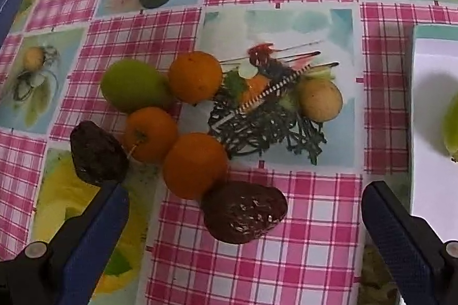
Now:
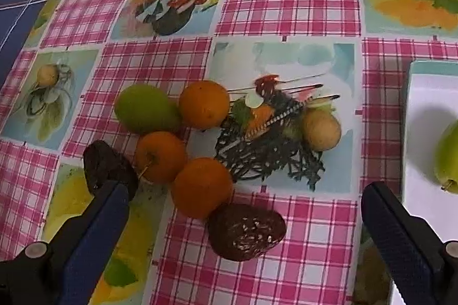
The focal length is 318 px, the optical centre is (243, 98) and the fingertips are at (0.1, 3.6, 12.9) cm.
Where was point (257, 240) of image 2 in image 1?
[256, 221]
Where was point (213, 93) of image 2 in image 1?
[204, 64]
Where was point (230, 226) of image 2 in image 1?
[227, 206]
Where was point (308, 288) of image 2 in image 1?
[313, 270]
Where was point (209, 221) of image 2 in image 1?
[204, 202]
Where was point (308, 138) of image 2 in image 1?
[307, 108]
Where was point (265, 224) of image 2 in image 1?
[265, 202]
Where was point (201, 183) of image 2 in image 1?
[194, 161]
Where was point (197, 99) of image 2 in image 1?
[187, 72]
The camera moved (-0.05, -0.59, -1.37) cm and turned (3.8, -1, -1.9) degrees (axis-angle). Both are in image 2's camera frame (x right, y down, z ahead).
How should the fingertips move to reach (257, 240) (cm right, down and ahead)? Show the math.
Match in image 1: (256, 221)
Lens distortion: too large to triangulate
Depth ≈ 16.2 cm
Right of the camera ≈ 0.8 cm
Down from the camera ≈ 7.8 cm
From the fingertips = (right, down, depth) − fingertips = (0.8, 7.8, 16.2) − (0.1, 3.6, 12.9) = (0.7, 4.2, 3.3) cm
Would closing now pinch that exact spot? no
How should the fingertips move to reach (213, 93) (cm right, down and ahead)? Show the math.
Match in image 1: (204, 64)
Lens distortion: small
Without the rotation = (204, 64) rotated by (-3.8, 1, 1.9) degrees = (211, 84)
Shift in y = 84 − 93 = -9 px, too small to triangulate
Depth ≈ 21.4 cm
Right of the camera = (x − centre x) × depth / focal length = (213 − 243) × 21.4 / 318 = -2.0 cm
Down from the camera = (y − centre y) × depth / focal length = (93 − 98) × 21.4 / 318 = -0.3 cm
From the fingertips = (right, down, depth) − fingertips = (-2.0, -0.3, 21.4) − (0.1, 3.6, 12.9) = (-2.1, -3.9, 8.5) cm
Would closing now pinch that exact spot? no
